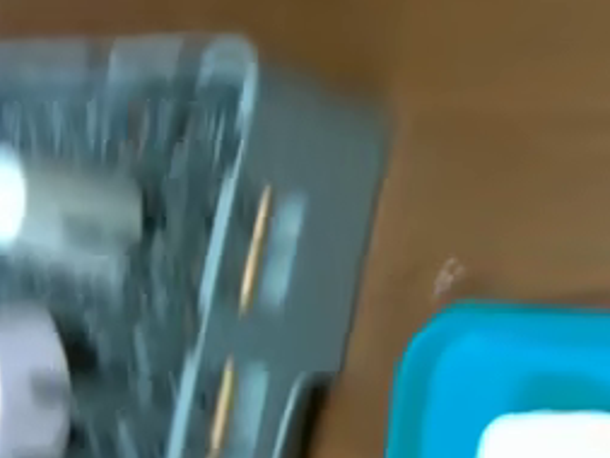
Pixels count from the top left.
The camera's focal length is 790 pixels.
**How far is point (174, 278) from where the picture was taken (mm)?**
561 mm from the camera.

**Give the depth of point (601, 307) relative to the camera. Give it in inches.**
Roughly 14.4 in.

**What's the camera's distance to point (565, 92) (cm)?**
40.5 cm.

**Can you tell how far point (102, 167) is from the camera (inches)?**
I'd say 23.2 in.

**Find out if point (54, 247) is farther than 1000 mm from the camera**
No

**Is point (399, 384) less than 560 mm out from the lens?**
Yes

